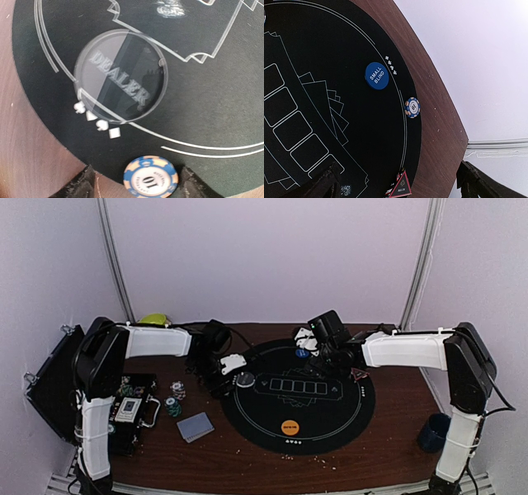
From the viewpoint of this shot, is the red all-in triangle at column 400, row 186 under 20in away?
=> Yes
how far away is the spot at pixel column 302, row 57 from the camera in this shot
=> 6.1in
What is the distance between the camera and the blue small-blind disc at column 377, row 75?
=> 9.2in
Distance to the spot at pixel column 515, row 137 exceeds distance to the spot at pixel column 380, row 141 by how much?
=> 6.5in
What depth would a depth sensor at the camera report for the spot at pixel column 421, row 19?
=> 12.7in
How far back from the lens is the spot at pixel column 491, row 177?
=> 15.0in
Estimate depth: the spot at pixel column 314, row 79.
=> 6.5in
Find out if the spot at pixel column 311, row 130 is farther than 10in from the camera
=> No
